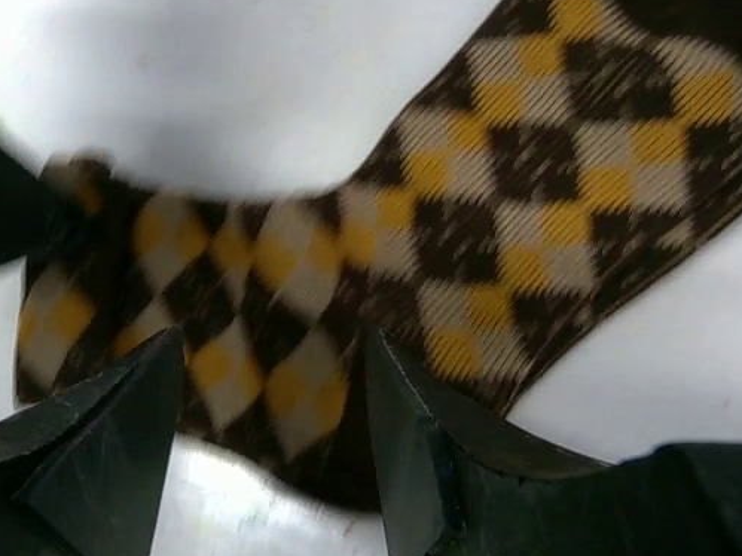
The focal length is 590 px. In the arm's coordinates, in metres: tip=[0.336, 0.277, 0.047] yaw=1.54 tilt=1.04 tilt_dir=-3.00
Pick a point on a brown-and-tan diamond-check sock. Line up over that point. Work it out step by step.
Brown-and-tan diamond-check sock: pixel (576, 150)
Spot straight below the gripper: (302, 347)
Error right in the picture ≈ 0.078 m
Error up in the picture ≈ 0.053 m
Picture right, in the arm's axes = (cos(yaw), sin(yaw)) = (cos(1.54), sin(1.54)) = (0.031, 1.000)
Picture up, in the arm's axes = (-sin(yaw), cos(yaw)) = (-1.000, 0.031)
Move = error right * picture right + error up * picture up = 0.078 * (0.031, 1.000) + 0.053 * (-1.000, 0.031) = (-0.051, 0.080) m
New position = tip + move = (0.336, 0.277) + (-0.051, 0.080) = (0.285, 0.357) m
Distance to move = sqrt((-0.051)^2 + 0.080^2) = 0.095 m
Lined up before the move (within 0.02 m)? 0.095 >= 0.02, so no
